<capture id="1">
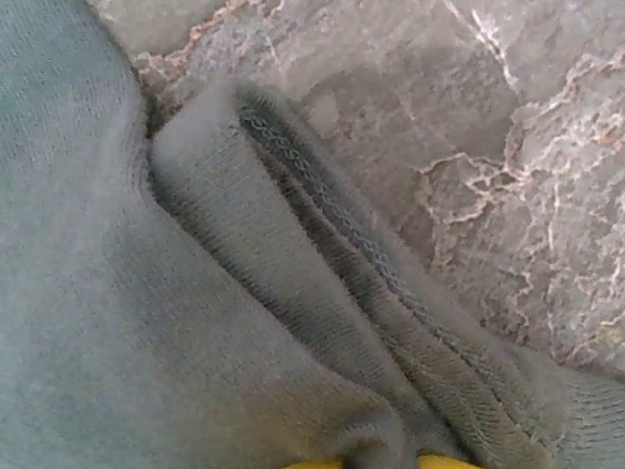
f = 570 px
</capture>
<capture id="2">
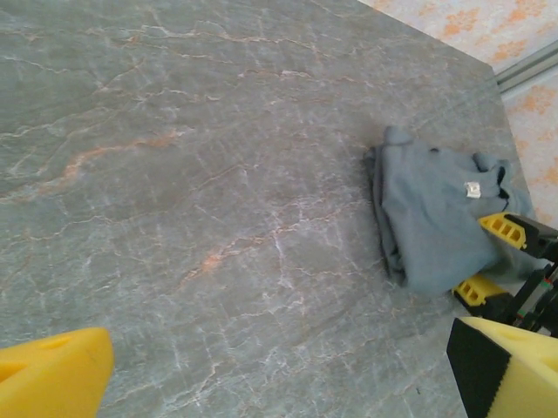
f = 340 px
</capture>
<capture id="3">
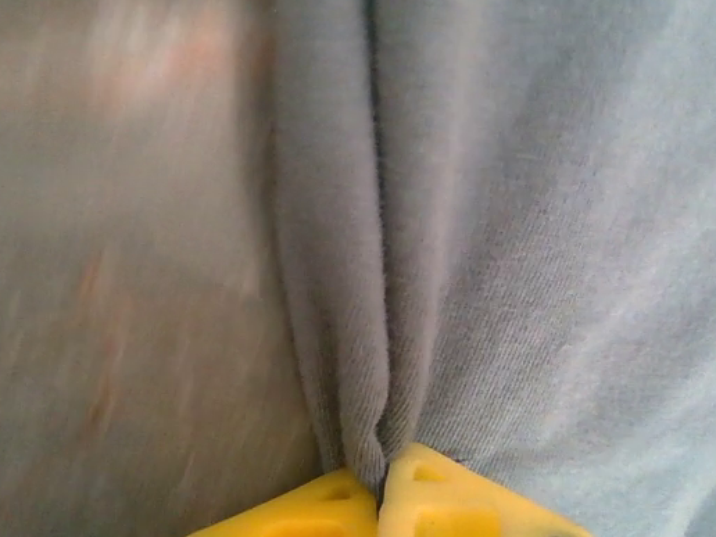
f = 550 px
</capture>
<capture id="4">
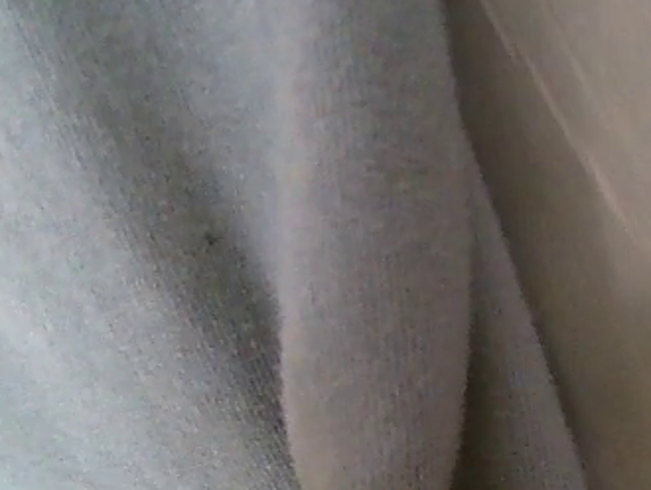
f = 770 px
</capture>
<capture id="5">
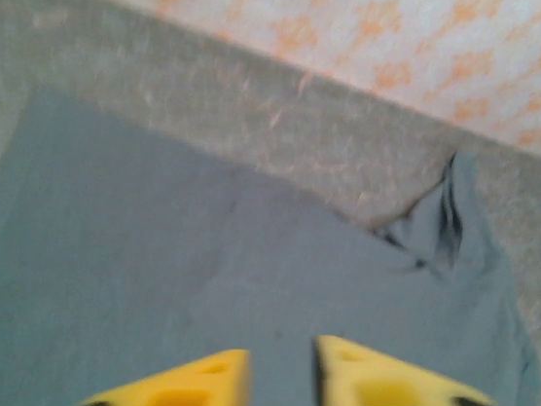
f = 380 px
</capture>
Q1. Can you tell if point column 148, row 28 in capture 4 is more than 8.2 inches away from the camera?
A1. No.

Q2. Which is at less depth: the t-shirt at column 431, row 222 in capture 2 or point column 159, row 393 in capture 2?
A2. Point column 159, row 393 in capture 2.

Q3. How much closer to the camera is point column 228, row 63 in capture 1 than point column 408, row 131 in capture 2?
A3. 13 inches.

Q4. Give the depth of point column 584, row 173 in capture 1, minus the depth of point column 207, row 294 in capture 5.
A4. -11 inches.

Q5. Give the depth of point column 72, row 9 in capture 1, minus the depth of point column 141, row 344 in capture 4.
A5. -1 inch.

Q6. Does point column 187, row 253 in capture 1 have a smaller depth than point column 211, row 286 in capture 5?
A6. Yes.

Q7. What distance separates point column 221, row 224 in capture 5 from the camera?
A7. 15 inches.

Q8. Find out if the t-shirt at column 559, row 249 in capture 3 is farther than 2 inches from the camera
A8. Yes.

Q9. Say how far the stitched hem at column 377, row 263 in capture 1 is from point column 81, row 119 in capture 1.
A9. 2 inches.

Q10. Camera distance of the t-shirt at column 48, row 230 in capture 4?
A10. 5 inches.

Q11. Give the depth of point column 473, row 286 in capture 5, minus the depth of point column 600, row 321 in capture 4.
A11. 16 inches.

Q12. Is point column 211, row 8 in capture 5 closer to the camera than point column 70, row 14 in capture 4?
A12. No.

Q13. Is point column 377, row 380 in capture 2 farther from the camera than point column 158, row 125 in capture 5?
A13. No.

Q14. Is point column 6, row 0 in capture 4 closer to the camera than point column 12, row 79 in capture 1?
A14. No.

